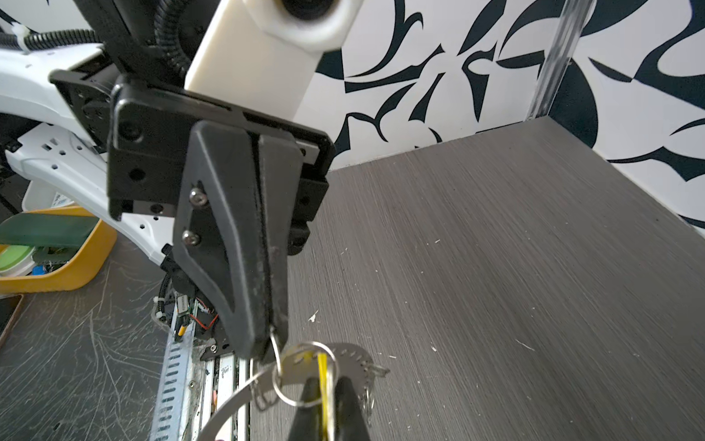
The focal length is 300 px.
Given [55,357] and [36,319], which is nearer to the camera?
[55,357]

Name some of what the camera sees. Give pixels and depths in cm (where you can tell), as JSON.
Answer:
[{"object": "yellow key", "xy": [325, 374], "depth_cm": 9.0}, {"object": "yellow tray", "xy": [37, 269]}]

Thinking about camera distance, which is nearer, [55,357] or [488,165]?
[55,357]

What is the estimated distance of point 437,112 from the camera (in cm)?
73.9

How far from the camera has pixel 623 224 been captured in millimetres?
533

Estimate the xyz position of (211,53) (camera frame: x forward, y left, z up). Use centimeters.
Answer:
(11.0, 5.4, 6.0)

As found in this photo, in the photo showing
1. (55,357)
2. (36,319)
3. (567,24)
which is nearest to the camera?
(55,357)

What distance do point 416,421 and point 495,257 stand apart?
0.266 m

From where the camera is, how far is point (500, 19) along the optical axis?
63.0 centimetres

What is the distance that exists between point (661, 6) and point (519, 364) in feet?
1.886

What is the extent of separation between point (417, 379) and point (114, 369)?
1.452 ft

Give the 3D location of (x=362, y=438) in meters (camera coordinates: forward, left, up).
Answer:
(0.067, -0.002, -0.045)

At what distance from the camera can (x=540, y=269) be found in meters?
0.491

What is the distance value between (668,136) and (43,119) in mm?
860

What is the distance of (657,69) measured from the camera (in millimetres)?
549

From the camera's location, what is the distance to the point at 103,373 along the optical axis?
42.3 centimetres

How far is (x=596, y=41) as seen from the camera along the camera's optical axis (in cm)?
63.4

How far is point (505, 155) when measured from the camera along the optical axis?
669mm
